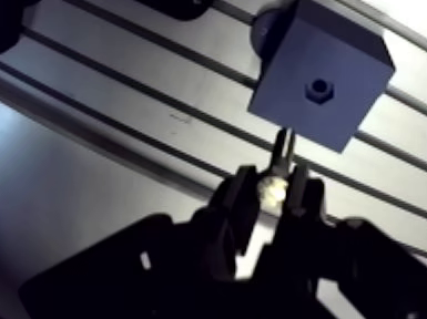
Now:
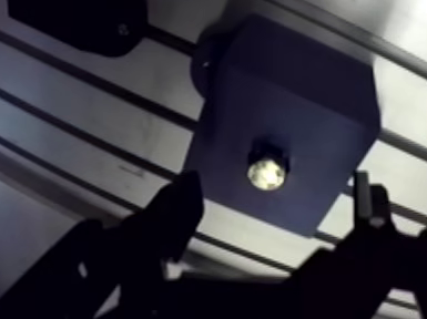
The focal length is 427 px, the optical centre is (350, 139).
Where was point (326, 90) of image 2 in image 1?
[358, 43]
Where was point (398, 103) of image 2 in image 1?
[398, 64]
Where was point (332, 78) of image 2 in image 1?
[359, 37]
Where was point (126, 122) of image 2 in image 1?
[184, 76]
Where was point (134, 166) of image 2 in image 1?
[184, 114]
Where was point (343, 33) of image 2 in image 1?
[361, 12]
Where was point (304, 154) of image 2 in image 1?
[342, 84]
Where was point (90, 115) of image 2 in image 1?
[152, 70]
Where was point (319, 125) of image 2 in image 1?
[355, 63]
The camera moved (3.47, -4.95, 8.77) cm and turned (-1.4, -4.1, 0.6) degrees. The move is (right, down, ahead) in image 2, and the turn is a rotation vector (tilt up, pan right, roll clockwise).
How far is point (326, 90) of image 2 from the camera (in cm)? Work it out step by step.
Match in image 1: (358, 43)
Lens distortion: small
Without the rotation = (358, 43) rotated by (1.4, 4.1, -0.6) degrees = (388, 31)
Shift in x = 388 - 326 = 62 px
Pixels from centre = 388 - 350 = 38 px
Depth = (focal length * move right - pixels from centre * move ahead) / shift = (427 * 3.47 - 38 * 8.77) / 62 = (1481.69 - 333.26) / 62 = 1148.43 / 62 = 18.5 cm
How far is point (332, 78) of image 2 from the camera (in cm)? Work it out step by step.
Match in image 1: (359, 37)
Lens distortion: small
Without the rotation = (359, 37) rotated by (1.4, 4.1, -0.6) degrees = (389, 25)
Shift in x = 389 - 332 = 57 px
Pixels from centre = 389 - 350 = 39 px
Depth = (focal length * move right - pixels from centre * move ahead) / shift = (427 * 3.47 - 39 * 8.77) / 57 = (1481.69 - 342.03) / 57 = 1139.66 / 57 = 20.0 cm
